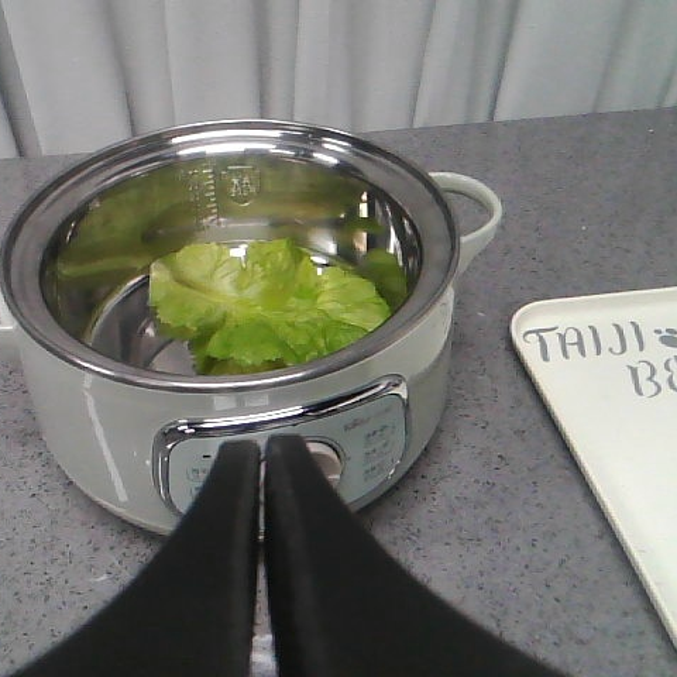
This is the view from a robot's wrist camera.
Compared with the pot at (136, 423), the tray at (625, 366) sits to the right in the photo.
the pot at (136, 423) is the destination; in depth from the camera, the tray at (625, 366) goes closer
